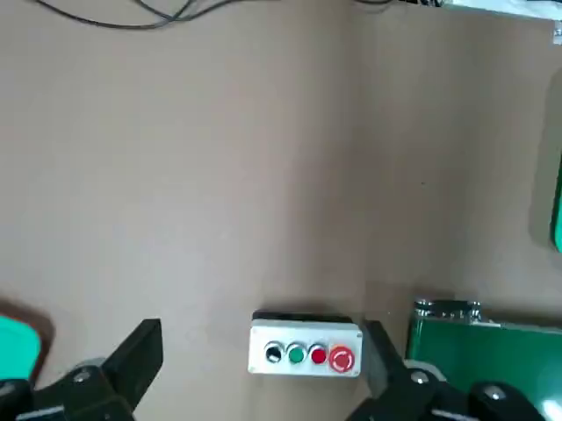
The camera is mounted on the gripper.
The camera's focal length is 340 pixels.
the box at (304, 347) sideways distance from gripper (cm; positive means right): +3.5
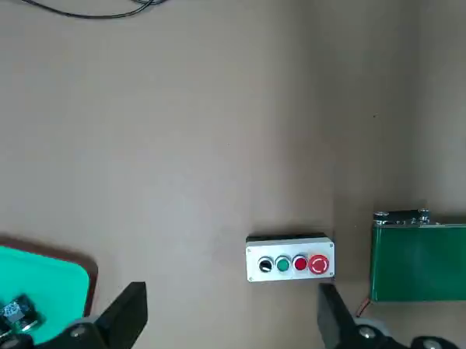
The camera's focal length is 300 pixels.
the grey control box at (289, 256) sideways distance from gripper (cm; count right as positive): +7.7
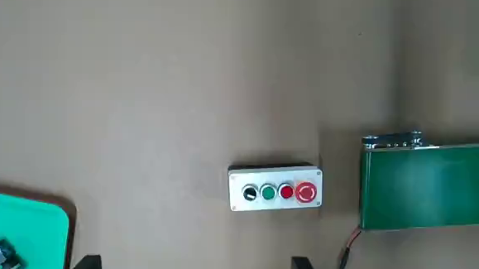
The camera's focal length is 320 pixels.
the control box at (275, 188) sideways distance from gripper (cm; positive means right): +10.9
